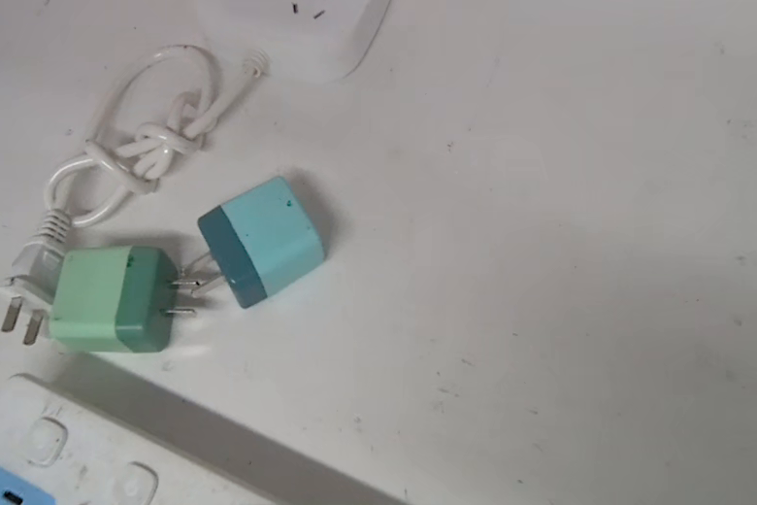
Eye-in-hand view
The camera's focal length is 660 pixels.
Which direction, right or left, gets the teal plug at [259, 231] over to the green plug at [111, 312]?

Left.

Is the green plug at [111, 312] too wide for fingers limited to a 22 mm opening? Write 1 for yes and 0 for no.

1

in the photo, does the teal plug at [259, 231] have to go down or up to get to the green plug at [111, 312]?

Down.

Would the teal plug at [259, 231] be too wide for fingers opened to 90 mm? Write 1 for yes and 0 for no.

0

